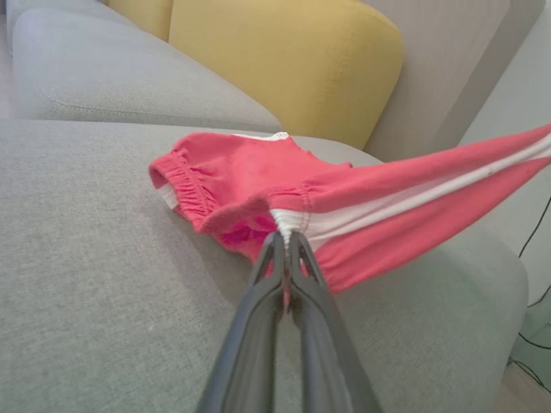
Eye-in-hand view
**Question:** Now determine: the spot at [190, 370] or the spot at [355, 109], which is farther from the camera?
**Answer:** spot at [355, 109]

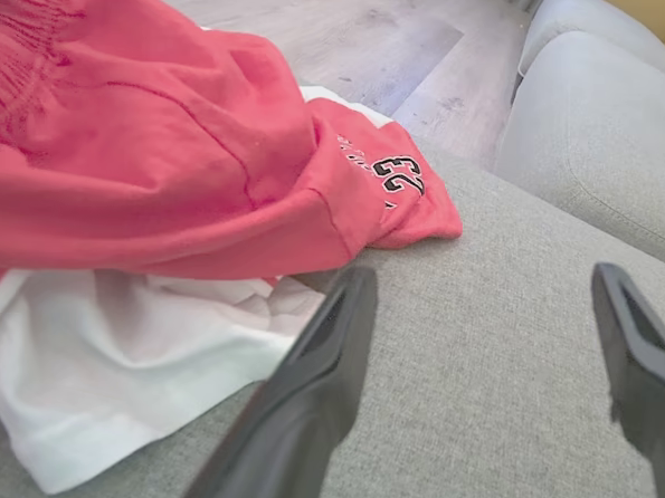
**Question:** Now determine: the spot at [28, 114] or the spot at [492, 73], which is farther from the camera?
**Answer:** spot at [492, 73]

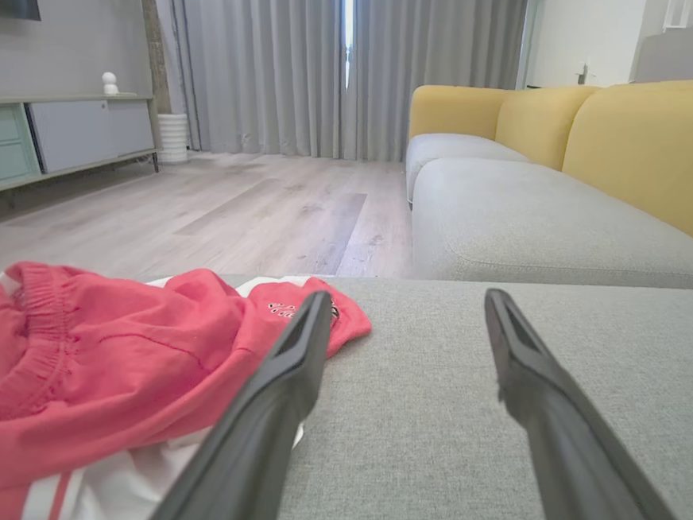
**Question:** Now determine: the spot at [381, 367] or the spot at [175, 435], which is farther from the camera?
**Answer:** spot at [381, 367]

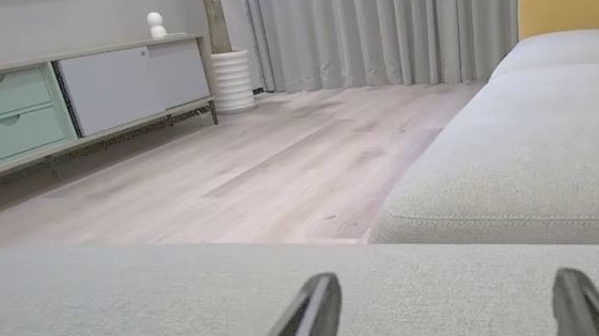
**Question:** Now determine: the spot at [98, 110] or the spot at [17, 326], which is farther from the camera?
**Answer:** spot at [98, 110]

